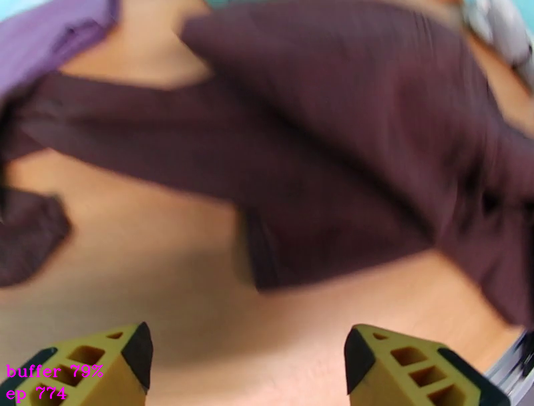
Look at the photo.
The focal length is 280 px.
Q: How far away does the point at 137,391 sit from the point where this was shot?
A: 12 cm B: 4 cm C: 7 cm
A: C: 7 cm
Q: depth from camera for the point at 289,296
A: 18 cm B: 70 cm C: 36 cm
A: A: 18 cm
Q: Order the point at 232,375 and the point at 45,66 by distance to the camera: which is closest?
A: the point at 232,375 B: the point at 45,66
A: A: the point at 232,375
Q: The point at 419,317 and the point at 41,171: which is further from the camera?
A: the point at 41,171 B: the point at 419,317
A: A: the point at 41,171
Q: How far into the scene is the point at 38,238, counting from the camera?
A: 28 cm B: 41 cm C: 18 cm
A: C: 18 cm
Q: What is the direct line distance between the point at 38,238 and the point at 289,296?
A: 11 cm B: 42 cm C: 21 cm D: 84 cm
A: C: 21 cm
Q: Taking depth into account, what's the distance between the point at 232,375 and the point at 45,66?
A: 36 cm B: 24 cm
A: A: 36 cm
